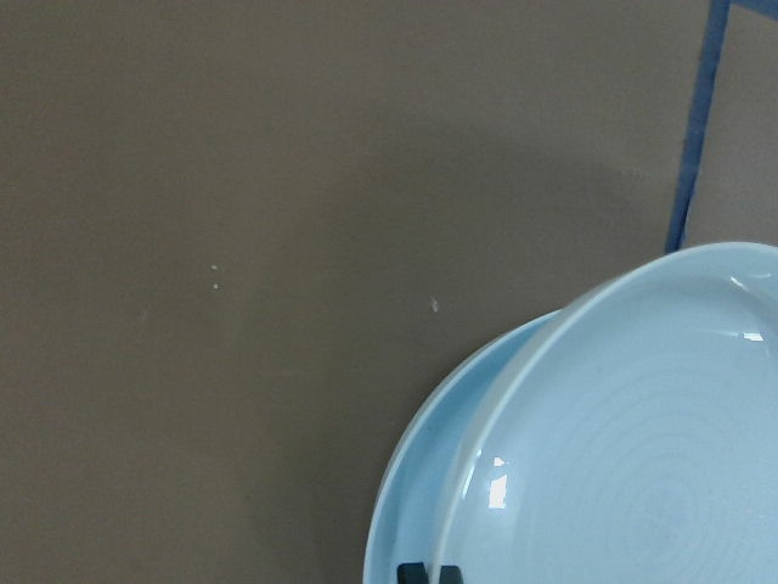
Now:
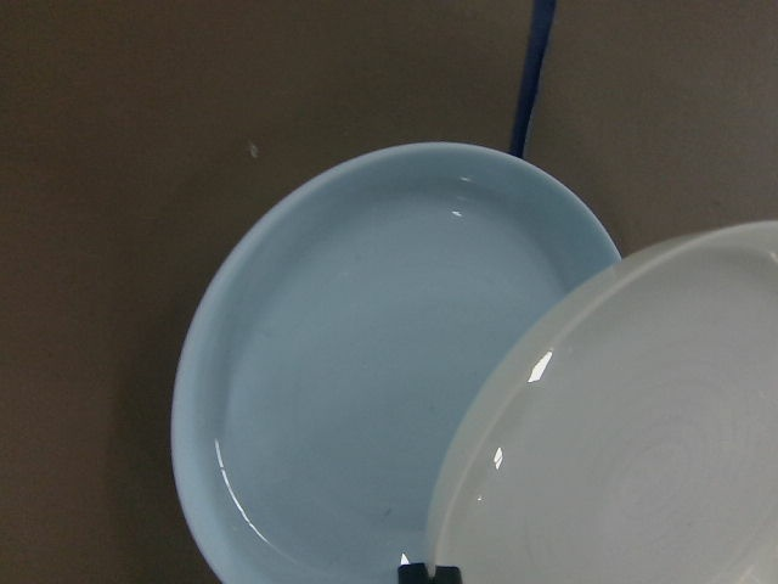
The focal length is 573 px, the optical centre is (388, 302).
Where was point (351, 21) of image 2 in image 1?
[519, 181]
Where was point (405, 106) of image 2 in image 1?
[562, 253]
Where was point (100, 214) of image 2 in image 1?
[299, 367]
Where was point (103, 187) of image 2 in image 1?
[304, 343]
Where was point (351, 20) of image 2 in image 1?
[519, 180]
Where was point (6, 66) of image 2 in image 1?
[233, 241]
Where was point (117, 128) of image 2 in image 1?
[319, 289]
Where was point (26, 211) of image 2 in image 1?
[239, 367]
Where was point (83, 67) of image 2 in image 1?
[295, 238]
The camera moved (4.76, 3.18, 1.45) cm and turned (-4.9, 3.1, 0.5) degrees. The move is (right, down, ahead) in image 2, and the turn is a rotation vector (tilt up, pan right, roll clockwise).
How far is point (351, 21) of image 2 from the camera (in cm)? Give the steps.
Match in image 1: (519, 181)
Lens distortion: small
Without the rotation = (519, 181) rotated by (4.9, -3.1, -0.5) degrees = (488, 129)
Shift in x = 488 − 351 = 137 px
Pixels from centre = 488 − 388 = 100 px
Depth = (focal length × move right − pixels from centre × move ahead) / shift = (573 × 4.76 − 100 × 1.45) / 137 = (2727.48 − 145) / 137 = 2582.48 / 137 = 18.9 cm
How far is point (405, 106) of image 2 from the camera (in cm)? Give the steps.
Match in image 1: (562, 253)
Lens distortion: small
Without the rotation = (562, 253) rotated by (4.9, -3.1, -0.5) degrees = (530, 203)
Shift in x = 530 − 405 = 125 px
Pixels from centre = 530 − 388 = 142 px
Depth = (focal length × move right − pixels from centre × move ahead) / shift = (573 × 4.76 − 142 × 1.45) / 125 = (2727.48 − 205.9) / 125 = 2521.58 / 125 = 20.2 cm
